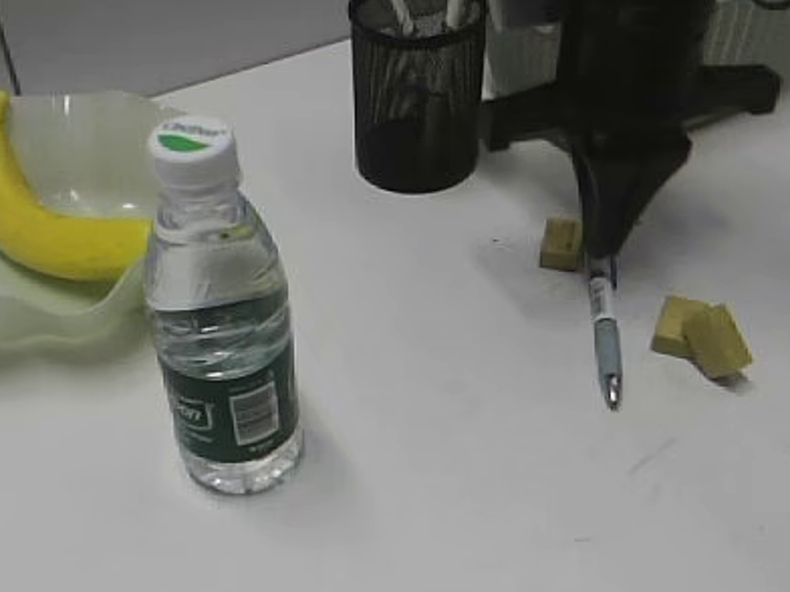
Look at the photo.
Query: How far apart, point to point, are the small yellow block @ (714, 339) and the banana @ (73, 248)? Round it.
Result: around 33 centimetres
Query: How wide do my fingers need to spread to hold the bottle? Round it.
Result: around 5 centimetres
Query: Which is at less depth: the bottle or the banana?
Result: the bottle
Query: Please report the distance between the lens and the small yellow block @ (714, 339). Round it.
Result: around 47 centimetres
